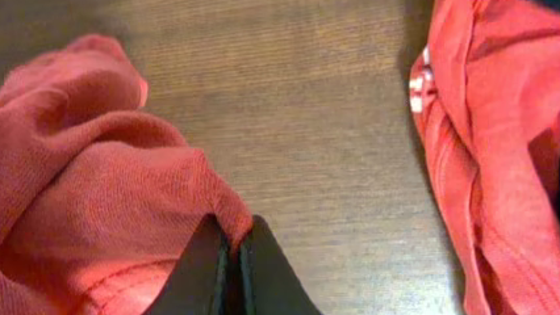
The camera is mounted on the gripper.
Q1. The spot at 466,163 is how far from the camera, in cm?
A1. It's roughly 24.2 centimeters from the lens.

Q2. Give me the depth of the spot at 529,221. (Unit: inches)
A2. Roughly 8.9 inches.

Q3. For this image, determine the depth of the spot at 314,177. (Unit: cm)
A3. I'd say 27.3 centimeters.

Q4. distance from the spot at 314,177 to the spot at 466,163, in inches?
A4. About 3.3 inches.

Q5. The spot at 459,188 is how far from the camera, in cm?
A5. About 24.8 centimeters.

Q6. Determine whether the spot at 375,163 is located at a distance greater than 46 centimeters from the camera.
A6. no

